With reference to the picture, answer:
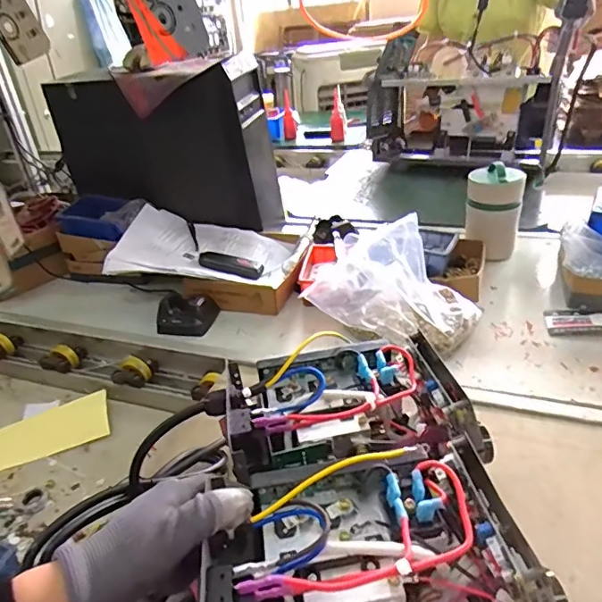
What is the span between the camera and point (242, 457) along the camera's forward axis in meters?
0.388

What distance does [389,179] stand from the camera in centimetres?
138.6

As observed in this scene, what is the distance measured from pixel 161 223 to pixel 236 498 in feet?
2.370

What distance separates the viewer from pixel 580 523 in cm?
47.1

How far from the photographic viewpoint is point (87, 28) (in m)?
2.282

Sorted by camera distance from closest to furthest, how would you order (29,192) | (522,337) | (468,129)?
(522,337)
(29,192)
(468,129)

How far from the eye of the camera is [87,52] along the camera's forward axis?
2.439 m

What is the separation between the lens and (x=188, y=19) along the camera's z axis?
1.804 feet

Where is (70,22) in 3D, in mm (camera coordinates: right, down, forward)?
(-1007, -1214, 2181)

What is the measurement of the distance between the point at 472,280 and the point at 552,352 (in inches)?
6.88

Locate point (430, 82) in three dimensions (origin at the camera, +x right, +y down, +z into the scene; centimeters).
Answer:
(34.2, -57.5, 131.6)

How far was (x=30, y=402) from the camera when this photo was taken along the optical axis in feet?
2.612

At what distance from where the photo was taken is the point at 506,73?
1.233 metres

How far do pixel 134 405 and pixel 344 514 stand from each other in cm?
50.4

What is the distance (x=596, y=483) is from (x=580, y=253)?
0.387 metres

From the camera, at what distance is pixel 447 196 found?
1.251 metres

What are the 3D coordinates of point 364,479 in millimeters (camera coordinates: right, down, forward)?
(45, 127, 356)

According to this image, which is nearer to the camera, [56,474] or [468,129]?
[56,474]

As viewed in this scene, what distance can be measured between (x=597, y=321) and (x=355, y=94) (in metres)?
1.814

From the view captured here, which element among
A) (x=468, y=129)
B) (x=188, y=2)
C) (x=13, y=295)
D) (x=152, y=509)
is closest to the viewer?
(x=152, y=509)

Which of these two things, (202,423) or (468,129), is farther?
(468,129)

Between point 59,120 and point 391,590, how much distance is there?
1.022m

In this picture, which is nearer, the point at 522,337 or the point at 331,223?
the point at 522,337
